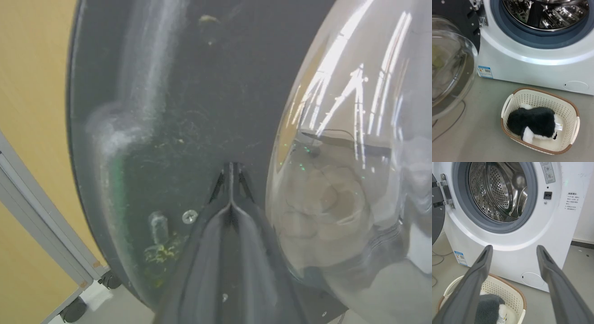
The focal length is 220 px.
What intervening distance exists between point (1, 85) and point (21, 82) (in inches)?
1.08

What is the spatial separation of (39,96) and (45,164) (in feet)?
0.384

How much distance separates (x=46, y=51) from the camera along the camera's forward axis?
1.130 feet

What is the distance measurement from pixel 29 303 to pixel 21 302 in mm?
15

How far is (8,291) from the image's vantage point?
450 millimetres

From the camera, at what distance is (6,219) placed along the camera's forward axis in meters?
0.403

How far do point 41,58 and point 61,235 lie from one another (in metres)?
0.330

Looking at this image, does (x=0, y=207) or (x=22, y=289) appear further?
(x=22, y=289)

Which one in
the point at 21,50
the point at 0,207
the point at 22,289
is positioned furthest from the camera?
the point at 22,289

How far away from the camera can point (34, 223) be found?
43.1 centimetres

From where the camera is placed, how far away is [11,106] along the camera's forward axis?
13.70 inches

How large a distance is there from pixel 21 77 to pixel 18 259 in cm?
33.7

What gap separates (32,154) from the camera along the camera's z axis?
1.265 ft

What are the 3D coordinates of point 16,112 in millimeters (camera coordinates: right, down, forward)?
(-309, -77, 354)

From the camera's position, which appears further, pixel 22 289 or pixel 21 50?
pixel 22 289

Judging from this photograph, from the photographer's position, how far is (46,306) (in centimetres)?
50.2

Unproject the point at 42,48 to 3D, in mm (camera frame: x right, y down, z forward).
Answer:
(-266, -174, 342)

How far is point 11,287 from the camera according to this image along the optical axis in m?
0.446

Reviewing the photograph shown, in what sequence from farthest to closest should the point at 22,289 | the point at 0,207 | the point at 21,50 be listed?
the point at 22,289 > the point at 0,207 > the point at 21,50

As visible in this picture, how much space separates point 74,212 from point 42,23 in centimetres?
33.3

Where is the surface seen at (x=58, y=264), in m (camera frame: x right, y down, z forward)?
(-0.330, 0.215, 0.485)

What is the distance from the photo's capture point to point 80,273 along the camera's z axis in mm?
519
